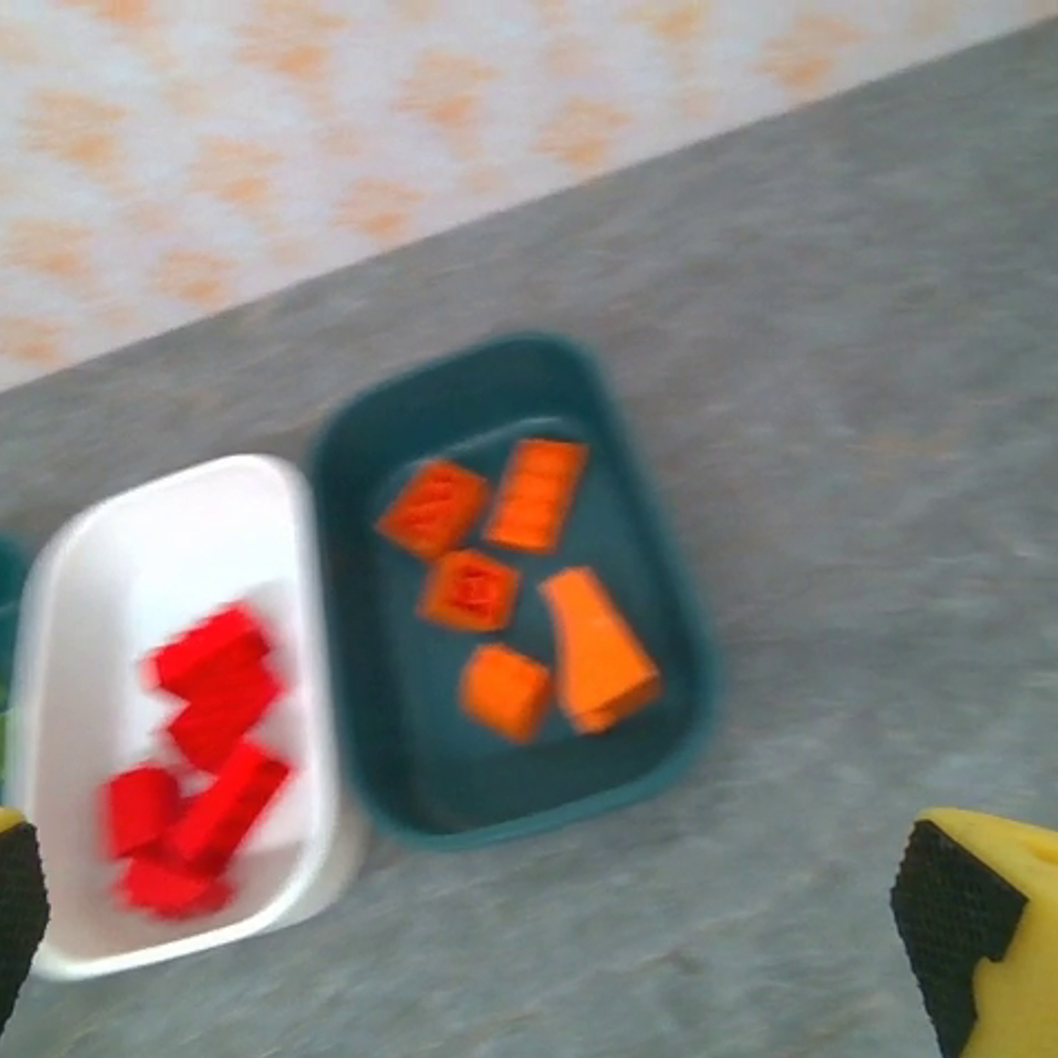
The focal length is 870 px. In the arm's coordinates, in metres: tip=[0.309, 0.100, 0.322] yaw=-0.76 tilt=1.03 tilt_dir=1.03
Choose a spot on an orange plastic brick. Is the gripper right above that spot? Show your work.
Orange plastic brick: at (605, 680)
Where the gripper would land: (731, 980)
Error right in the image ≈ -0.033 m
Error up in the image ≈ 0.118 m
Image right, in the arm's axes = (cos(yaw), sin(yaw)) = (cos(-0.76), sin(-0.76)) = (0.725, -0.689)
Image up, in the arm's axes = (-sin(yaw), cos(yaw)) = (0.689, 0.725)
Move = error right × image right + error up × image up = -0.033 × (0.725, -0.689) + 0.118 × (0.689, 0.725) = (0.057, 0.108) m
Target = tip + move = (0.309, 0.100) + (0.057, 0.108) = (0.366, 0.208) m
Length of the move = √(0.057² + 0.108²) = 0.122 m
Lined up (within 0.02 m)? 0.122 ≥ 0.02, so no
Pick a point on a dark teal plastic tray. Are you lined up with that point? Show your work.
Dark teal plastic tray: at (439, 780)
Where the gripper would land: (731, 980)
Error right in the image ≈ -0.123 m
Error up in the image ≈ 0.089 m
Image right, in the arm's axes = (cos(yaw), sin(yaw)) = (cos(-0.76), sin(-0.76)) = (0.725, -0.689)
Image up, in the arm's axes = (-sin(yaw), cos(yaw)) = (0.689, 0.725)
Move = error right × image right + error up × image up = -0.123 × (0.725, -0.689) + 0.089 × (0.689, 0.725) = (-0.028, 0.149) m
Target = tip + move = (0.309, 0.100) + (-0.028, 0.149) = (0.281, 0.249) m
Length of the move = √((-0.028)² + 0.149²) = 0.152 m
Lined up (within 0.02 m)? 0.152 ≥ 0.02, so no
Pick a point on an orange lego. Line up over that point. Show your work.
Orange lego: at (503, 685)
Where the gripper would land: (731, 980)
Error right in the image ≈ -0.081 m
Error up in the image ≈ 0.122 m
Image right, in the arm's axes = (cos(yaw), sin(yaw)) = (cos(-0.76), sin(-0.76)) = (0.725, -0.689)
Image up, in the arm's axes = (-sin(yaw), cos(yaw)) = (0.689, 0.725)
Move = error right × image right + error up × image up = -0.081 × (0.725, -0.689) + 0.122 × (0.689, 0.725) = (0.025, 0.144) m
Target = tip + move = (0.309, 0.100) + (0.025, 0.144) = (0.334, 0.244) m
Length of the move = √(0.025² + 0.144²) = 0.146 m
Lined up already (within 0.02 m)? 0.146 ≥ 0.02, so no
